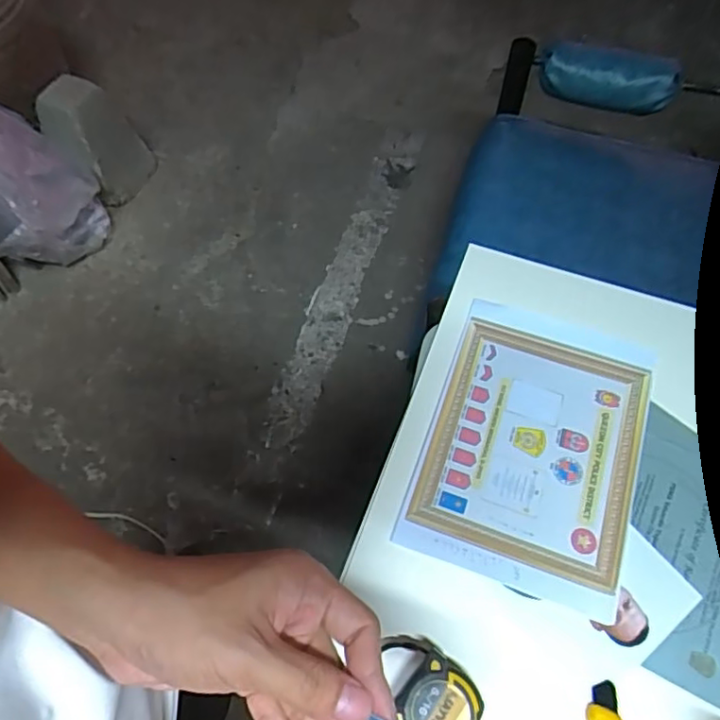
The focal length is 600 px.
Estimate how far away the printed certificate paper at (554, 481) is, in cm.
62.1
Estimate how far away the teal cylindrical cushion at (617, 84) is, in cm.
117.8
